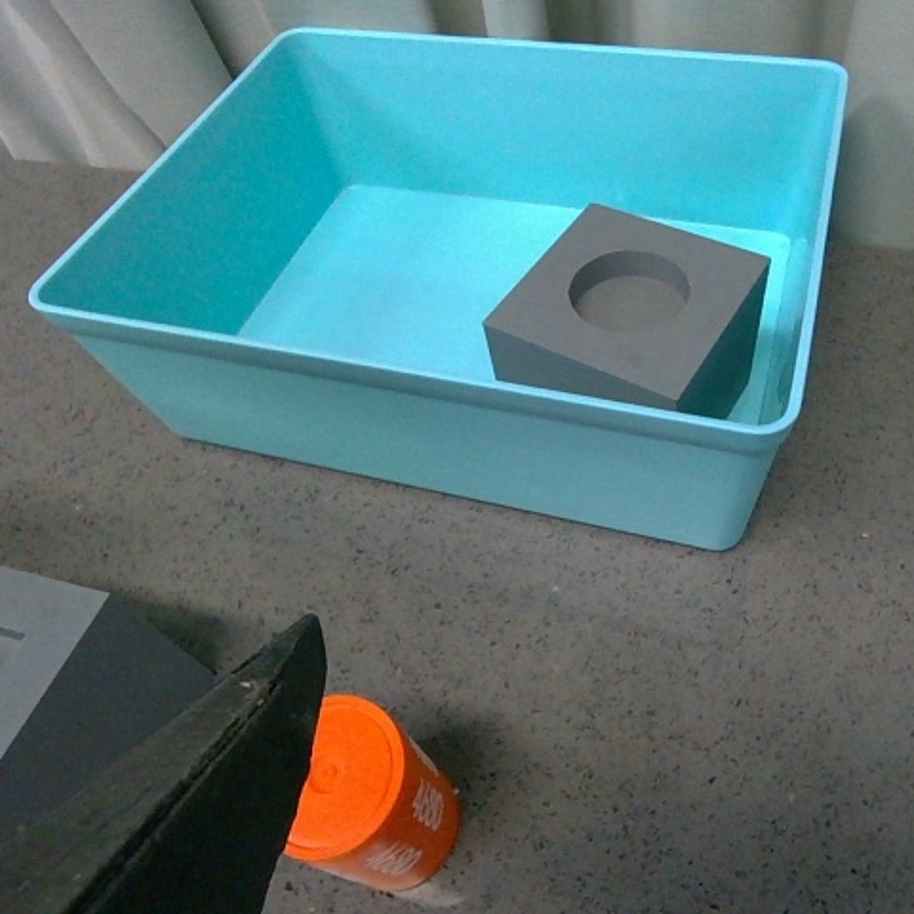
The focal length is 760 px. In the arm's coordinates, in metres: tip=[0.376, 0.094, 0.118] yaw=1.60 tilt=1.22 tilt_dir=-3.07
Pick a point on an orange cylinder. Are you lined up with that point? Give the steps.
Orange cylinder: pixel (372, 796)
Spot straight below the gripper: (645, 912)
Error right in the image ≈ -0.074 m
Error up in the image ≈ 0.016 m
Image right, in the arm's axes = (cos(yaw), sin(yaw)) = (cos(1.60), sin(1.60)) = (-0.029, 1.000)
Image up, in the arm's axes = (-sin(yaw), cos(yaw)) = (-1.000, -0.029)
Move = error right * image right + error up * image up = -0.074 * (-0.029, 1.000) + 0.016 * (-1.000, -0.029) = (-0.014, -0.074) m
New position = tip + move = (0.376, 0.094) + (-0.014, -0.074) = (0.362, 0.020) m
Length of the move = sqrt((-0.014)^2 + (-0.074)^2) = 0.075 m
Lined up (within 0.02 m)? 0.075 >= 0.02, so no
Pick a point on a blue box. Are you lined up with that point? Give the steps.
Blue box: pixel (427, 435)
Spot straight below the gripper: (645, 912)
Error right in the image ≈ -0.078 m
Error up in the image ≈ 0.160 m
Image right, in the arm's axes = (cos(yaw), sin(yaw)) = (cos(1.60), sin(1.60)) = (-0.029, 1.000)
Image up, in the arm's axes = (-sin(yaw), cos(yaw)) = (-1.000, -0.029)
Move = error right * image right + error up * image up = -0.078 * (-0.029, 1.000) + 0.160 * (-1.000, -0.029) = (-0.158, -0.083) m
New position = tip + move = (0.376, 0.094) + (-0.158, -0.083) = (0.218, 0.011) m
Length of the move = sqrt((-0.158)^2 + (-0.083)^2) = 0.178 m
Lined up (within 0.02 m)? 0.178 >= 0.02, so no
